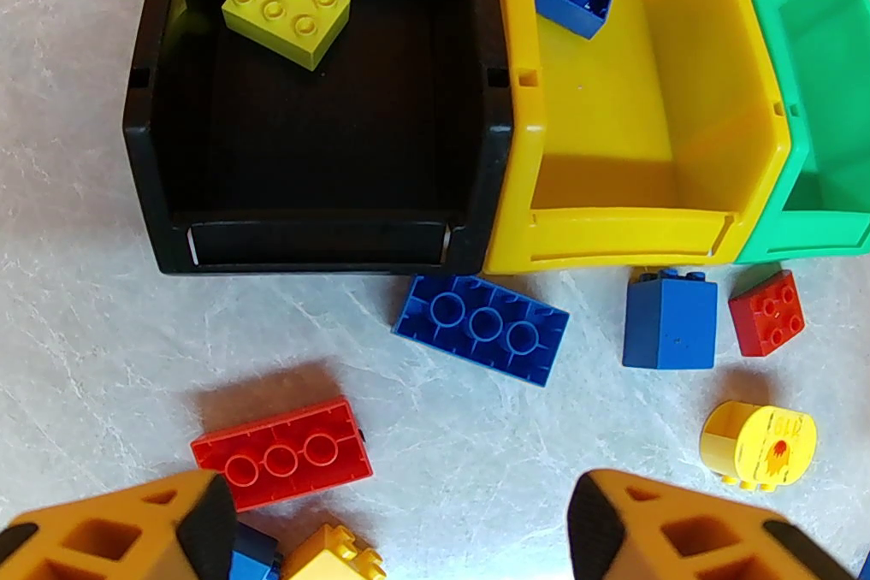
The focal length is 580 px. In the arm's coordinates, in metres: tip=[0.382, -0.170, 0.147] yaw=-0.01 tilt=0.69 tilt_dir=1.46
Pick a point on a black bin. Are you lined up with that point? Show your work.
Black bin: pixel (142, 133)
Spot straight below the gripper: (330, 395)
Offset right in the picture: about -0.061 m
Offset up in the picture: about 0.082 m
Picture right, in the arm's axes = (cos(yaw), sin(yaw)) = (cos(-0.01), sin(-0.01)) = (1.000, -0.010)
Picture up, in the arm's axes = (-sin(yaw), cos(yaw)) = (0.010, 1.000)
Move = offset right * picture right + offset up * picture up = -0.061 * (1.000, -0.010) + 0.082 * (0.010, 1.000) = (-0.060, 0.083) m
New position = tip + move = (0.382, -0.170) + (-0.060, 0.083) = (0.322, -0.087) m
Length of the move = sqrt((-0.060)^2 + 0.083^2) = 0.102 m
Lined up (within 0.02 m)? 0.102 >= 0.02, so no
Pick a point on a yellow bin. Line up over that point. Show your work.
Yellow bin: pixel (612, 236)
Spot straight below the gripper: (330, 395)
Offset right in the picture: about 0.105 m
Offset up in the picture: about 0.058 m
Picture right, in the arm's axes = (cos(yaw), sin(yaw)) = (cos(-0.01), sin(-0.01)) = (1.000, -0.010)
Picture up, in the arm's axes = (-sin(yaw), cos(yaw)) = (0.010, 1.000)
Move = offset right * picture right + offset up * picture up = 0.105 * (1.000, -0.010) + 0.058 * (0.010, 1.000) = (0.106, 0.057) m
New position = tip + move = (0.382, -0.170) + (0.106, 0.057) = (0.488, -0.113) m
Length of the move = sqrt(0.106^2 + 0.057^2) = 0.120 m
Already lined up (within 0.02 m)? 0.120 >= 0.02, so no
